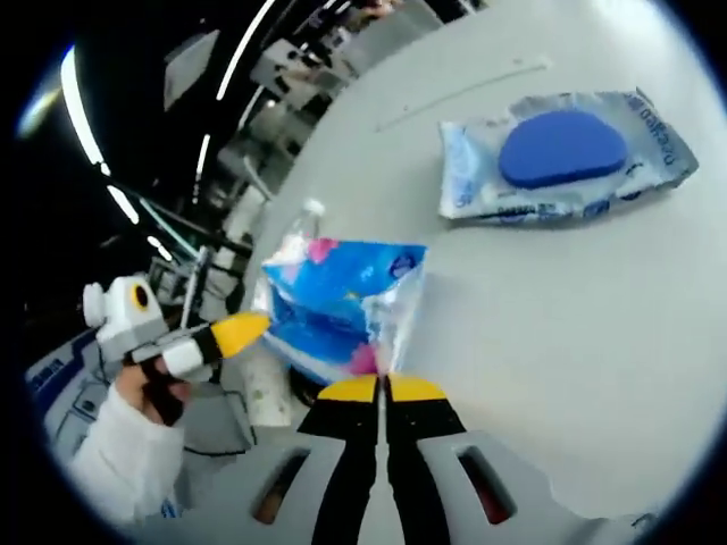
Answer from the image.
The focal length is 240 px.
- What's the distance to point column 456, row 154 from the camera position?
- Approx. 7.0 inches
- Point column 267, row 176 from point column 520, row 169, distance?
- Approx. 196.9 inches
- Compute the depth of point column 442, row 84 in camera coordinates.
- Approx. 11.2 inches
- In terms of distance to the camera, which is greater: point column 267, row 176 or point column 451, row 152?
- Point column 267, row 176
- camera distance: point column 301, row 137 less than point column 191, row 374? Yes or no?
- No
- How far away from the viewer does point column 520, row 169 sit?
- Approx. 5.5 inches
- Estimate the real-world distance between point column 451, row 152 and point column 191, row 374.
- Approx. 11.0 inches
